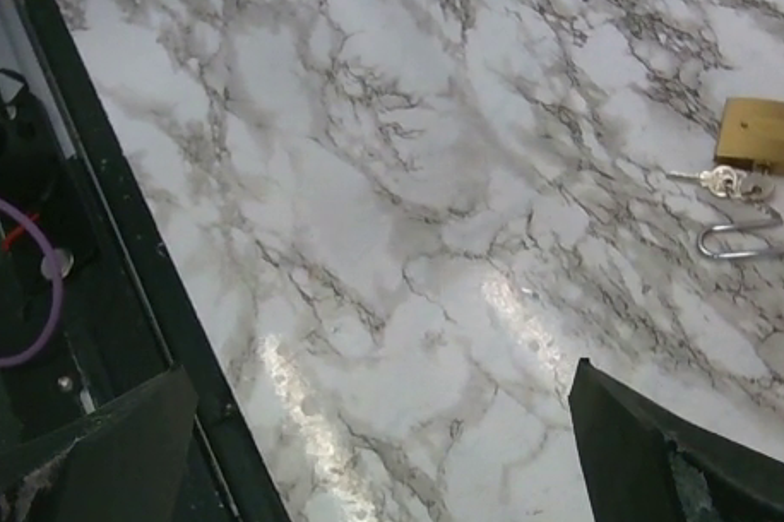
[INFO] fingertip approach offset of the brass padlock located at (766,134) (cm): 27.4
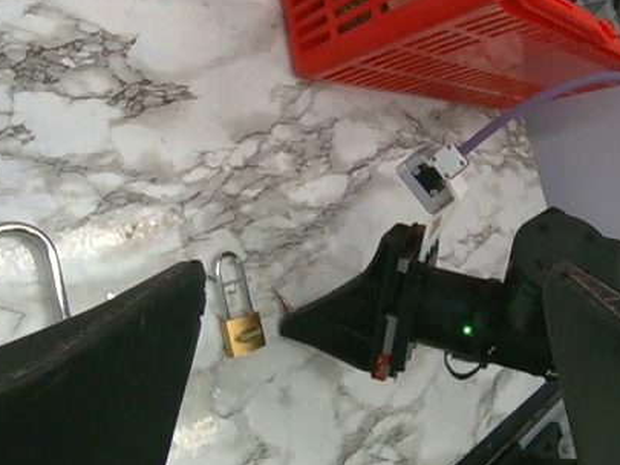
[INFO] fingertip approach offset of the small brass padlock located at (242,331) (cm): 11.8
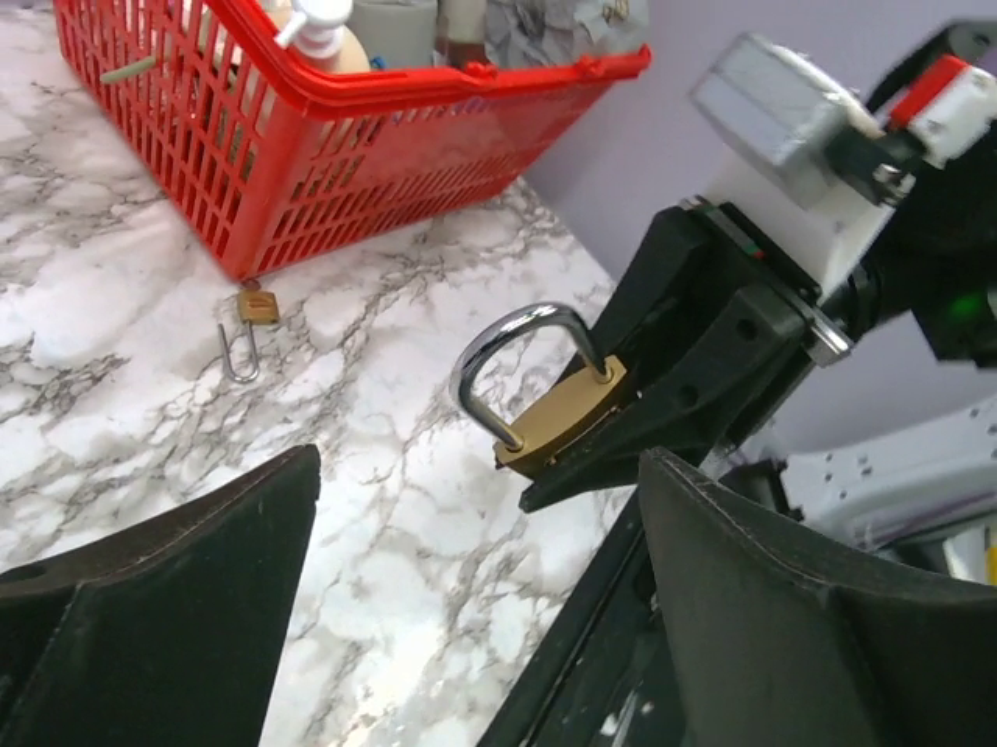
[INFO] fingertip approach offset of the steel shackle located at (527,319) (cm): 4.0
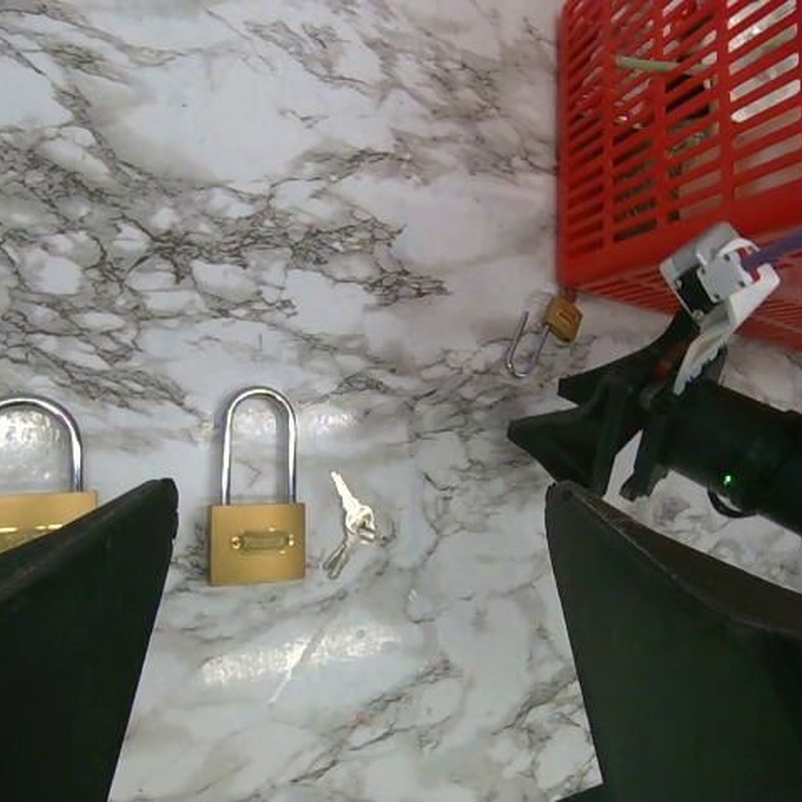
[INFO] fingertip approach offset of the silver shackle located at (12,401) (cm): 13.2
